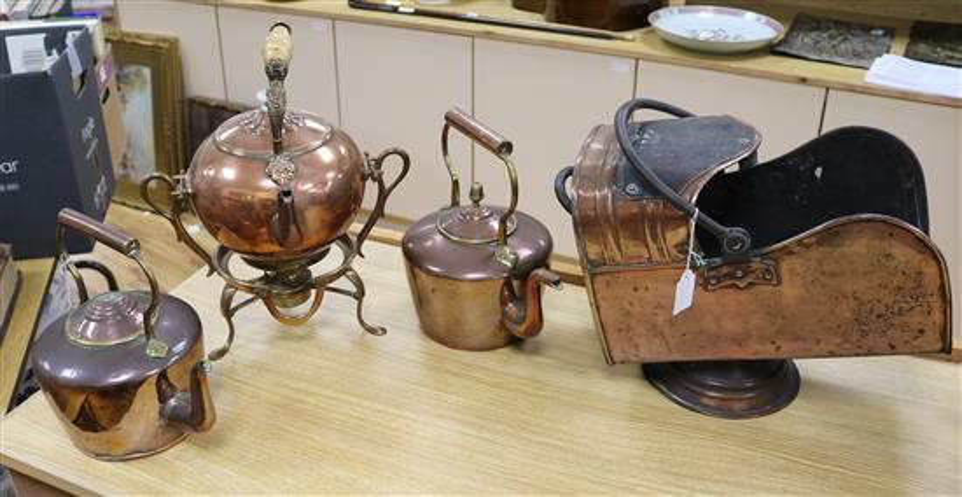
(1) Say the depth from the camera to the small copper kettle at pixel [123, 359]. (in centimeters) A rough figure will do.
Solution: 147 centimeters.
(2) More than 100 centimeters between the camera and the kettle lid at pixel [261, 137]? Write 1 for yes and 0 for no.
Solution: 1
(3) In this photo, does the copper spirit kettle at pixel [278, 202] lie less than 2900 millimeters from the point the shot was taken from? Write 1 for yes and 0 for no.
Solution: 1
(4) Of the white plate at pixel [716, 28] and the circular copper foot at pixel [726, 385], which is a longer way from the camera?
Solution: The white plate.
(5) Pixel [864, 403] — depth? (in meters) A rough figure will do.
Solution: 1.64 meters.
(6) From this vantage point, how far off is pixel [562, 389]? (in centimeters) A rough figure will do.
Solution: 165 centimeters.
